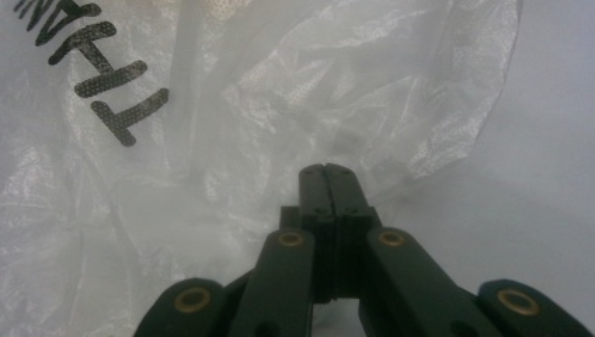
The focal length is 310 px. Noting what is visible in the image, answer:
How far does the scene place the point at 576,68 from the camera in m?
0.146

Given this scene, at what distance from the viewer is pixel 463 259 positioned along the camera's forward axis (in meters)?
0.122

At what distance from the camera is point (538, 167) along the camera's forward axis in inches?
5.18

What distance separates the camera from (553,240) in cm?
12.0

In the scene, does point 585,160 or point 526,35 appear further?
point 526,35

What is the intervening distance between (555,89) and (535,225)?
0.069 m

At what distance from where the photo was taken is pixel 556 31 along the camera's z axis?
15.4 centimetres

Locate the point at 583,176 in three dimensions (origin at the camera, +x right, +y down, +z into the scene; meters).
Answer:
(0.121, 0.003, 0.128)

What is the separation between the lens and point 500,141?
5.48 inches

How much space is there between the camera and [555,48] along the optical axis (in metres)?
0.150

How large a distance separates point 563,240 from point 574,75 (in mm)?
82

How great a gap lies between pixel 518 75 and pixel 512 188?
0.060 m

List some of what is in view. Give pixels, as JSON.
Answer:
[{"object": "bag", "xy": [281, 91]}]

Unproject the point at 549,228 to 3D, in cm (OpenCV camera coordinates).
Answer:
(10.2, 2.4, 12.2)

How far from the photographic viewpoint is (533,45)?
0.152m
